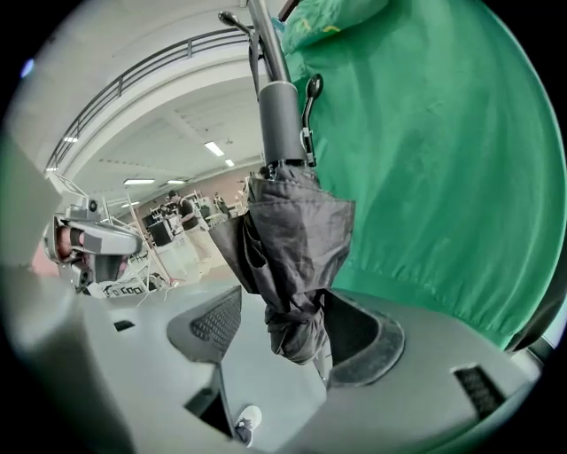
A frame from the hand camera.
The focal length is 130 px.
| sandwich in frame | nope |
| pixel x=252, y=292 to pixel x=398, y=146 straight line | 21.9 centimetres |
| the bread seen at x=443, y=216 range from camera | no bread in view |
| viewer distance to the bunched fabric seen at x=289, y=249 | 8.5 centimetres |
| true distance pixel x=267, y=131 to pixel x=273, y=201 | 6.8 centimetres |
